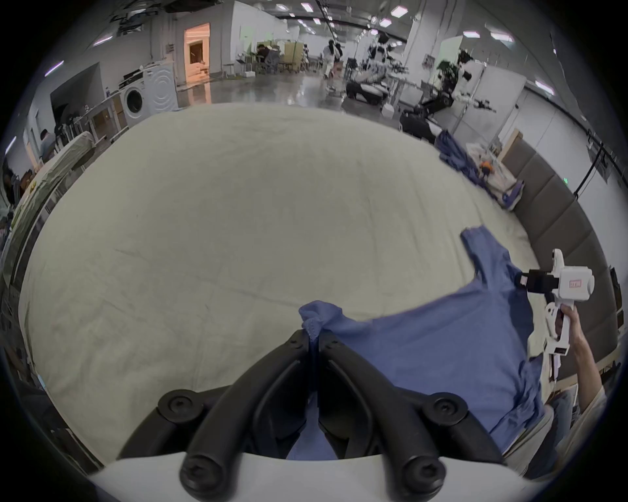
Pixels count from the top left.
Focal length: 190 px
How far does the camera sit from the point at (307, 206) (metres)? Just the number.
Answer: 0.297
Compute the norm of the vector from the point at (239, 241) to the point at (435, 160). Answer in metres. Just the number.
Answer: 0.736
What's the depth to the point at (239, 241) (metres)? Just the number.
Answer: 0.242
